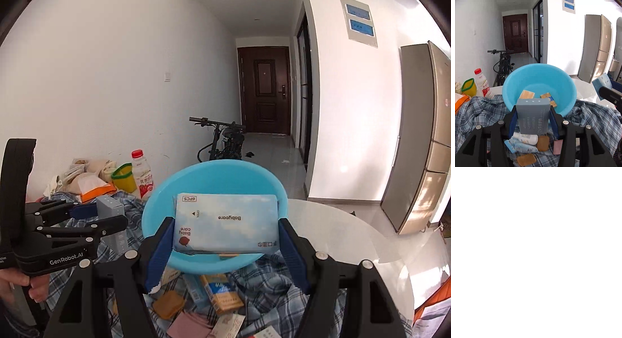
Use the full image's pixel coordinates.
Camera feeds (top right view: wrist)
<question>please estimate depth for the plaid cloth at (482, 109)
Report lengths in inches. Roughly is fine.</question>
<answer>I'd estimate 11 inches.</answer>
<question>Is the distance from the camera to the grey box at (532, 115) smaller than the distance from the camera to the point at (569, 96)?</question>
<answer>Yes</answer>
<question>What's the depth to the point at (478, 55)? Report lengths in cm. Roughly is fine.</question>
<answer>The depth is 98 centimeters.</answer>
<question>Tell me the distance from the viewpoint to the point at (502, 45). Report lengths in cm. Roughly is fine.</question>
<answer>It's about 298 centimeters away.</answer>
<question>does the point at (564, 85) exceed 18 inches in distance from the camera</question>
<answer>No</answer>
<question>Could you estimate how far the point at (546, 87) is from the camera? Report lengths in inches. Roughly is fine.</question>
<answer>Its depth is about 18 inches.</answer>
